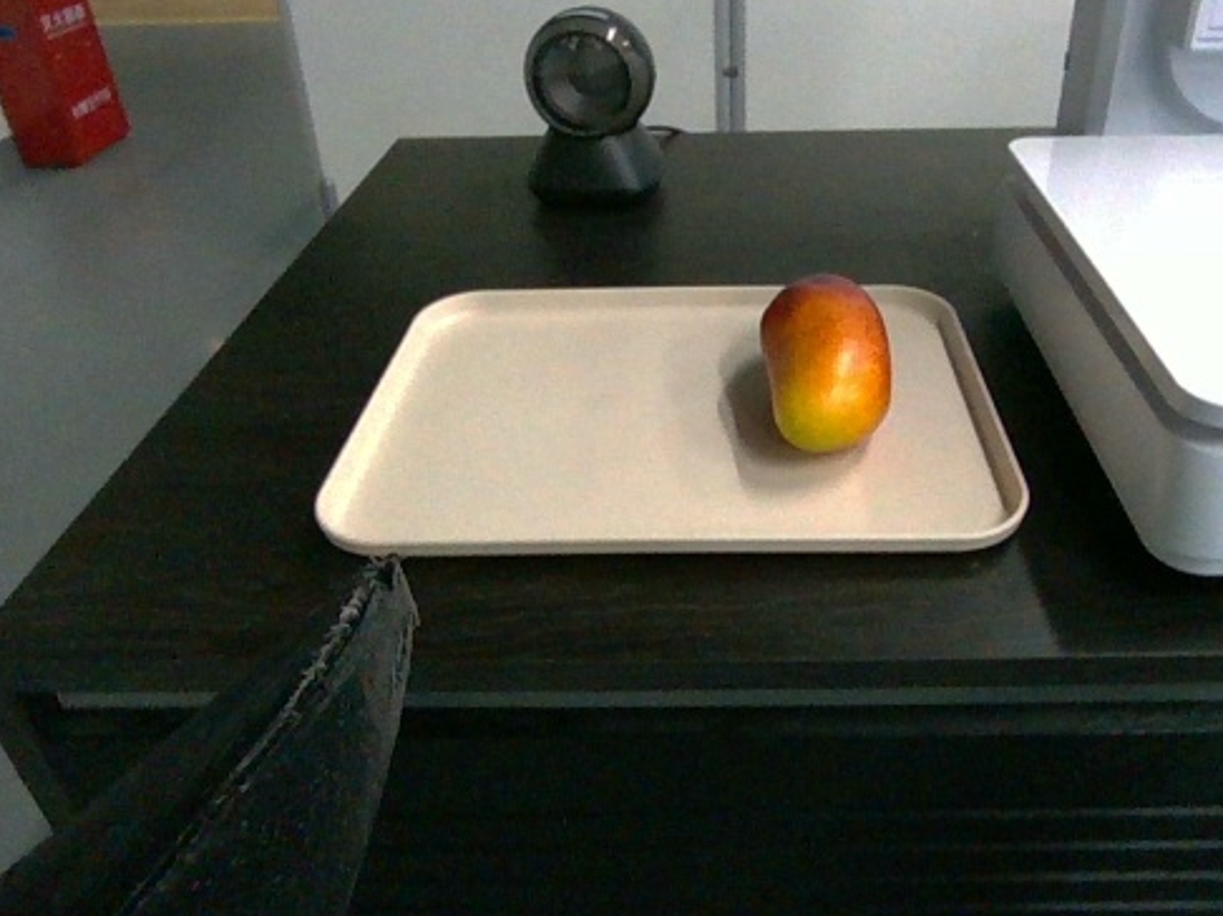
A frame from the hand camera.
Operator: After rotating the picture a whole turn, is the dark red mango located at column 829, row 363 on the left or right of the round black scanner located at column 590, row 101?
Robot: Right
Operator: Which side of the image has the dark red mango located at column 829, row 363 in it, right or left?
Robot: Right
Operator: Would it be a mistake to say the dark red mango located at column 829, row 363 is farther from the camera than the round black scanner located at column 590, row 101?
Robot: Yes
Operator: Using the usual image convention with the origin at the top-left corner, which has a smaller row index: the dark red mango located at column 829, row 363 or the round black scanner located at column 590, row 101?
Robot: The round black scanner
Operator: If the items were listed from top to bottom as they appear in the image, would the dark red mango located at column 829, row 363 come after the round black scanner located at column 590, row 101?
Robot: Yes
